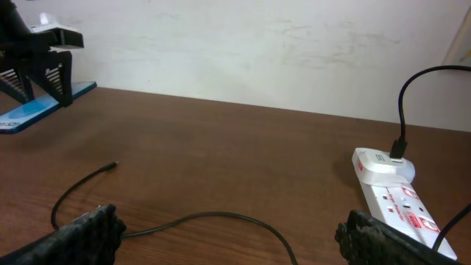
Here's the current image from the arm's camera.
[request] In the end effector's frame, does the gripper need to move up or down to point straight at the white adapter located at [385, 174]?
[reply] Down.
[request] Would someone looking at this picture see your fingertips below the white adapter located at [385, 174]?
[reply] Yes.
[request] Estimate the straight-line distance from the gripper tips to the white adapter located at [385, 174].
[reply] 0.310 m.
